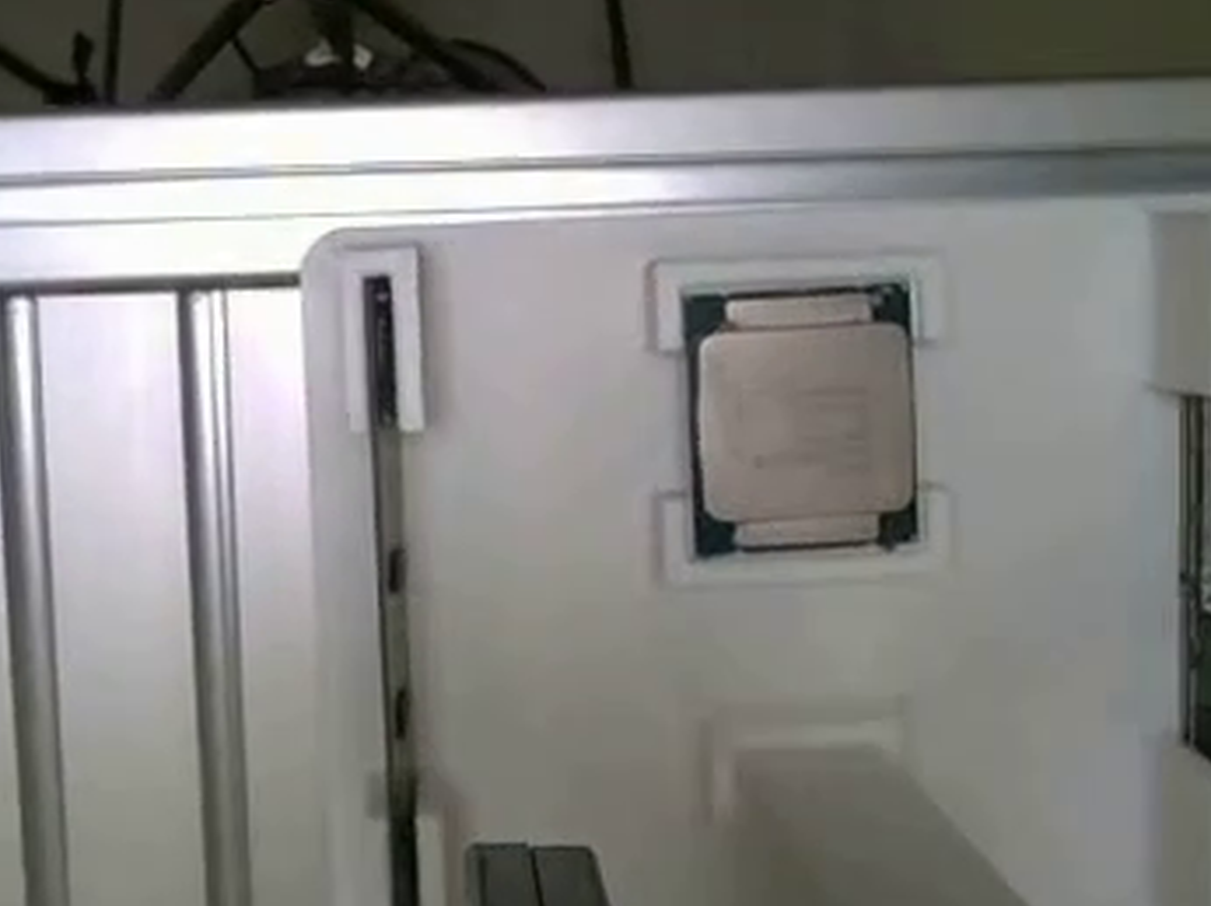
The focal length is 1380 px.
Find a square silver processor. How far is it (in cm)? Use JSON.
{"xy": [803, 383], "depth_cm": 26.7}
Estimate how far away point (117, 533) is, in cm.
29.0
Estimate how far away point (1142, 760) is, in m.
0.286
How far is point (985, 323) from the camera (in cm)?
27.9
